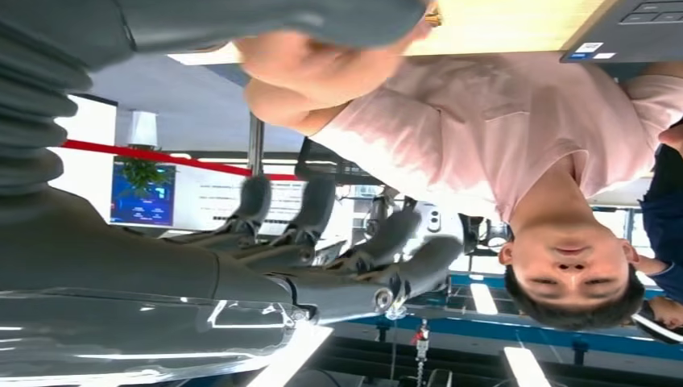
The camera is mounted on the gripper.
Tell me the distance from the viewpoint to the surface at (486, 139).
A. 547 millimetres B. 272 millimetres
A.
